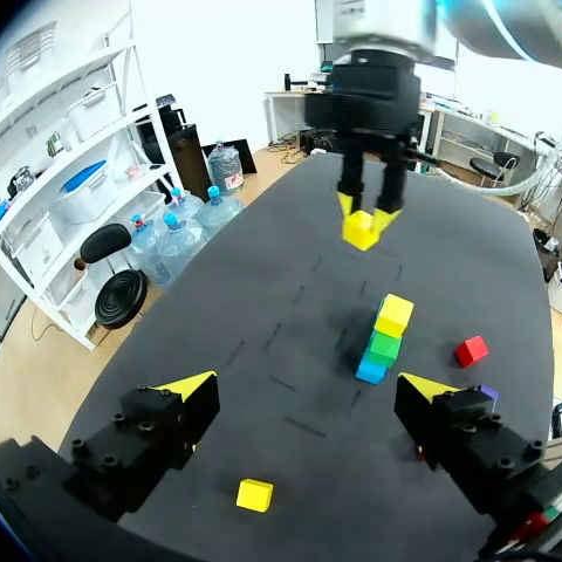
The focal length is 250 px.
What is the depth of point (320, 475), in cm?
21.0
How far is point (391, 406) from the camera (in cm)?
25.4
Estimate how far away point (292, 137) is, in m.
2.723
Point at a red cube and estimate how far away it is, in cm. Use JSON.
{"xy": [473, 350], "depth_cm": 25.5}
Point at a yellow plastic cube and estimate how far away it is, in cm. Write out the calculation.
Position in the image: (358, 233)
Edge pixels: (352, 213), (366, 250)
Apparent size = √((366 − 352)² + (250 − 213)²) = 40 px
Physical size ≈ 4.6 cm
Distance = focal length × physical size / apparent size = 250 × 4.6 / 40 = 28.8 cm
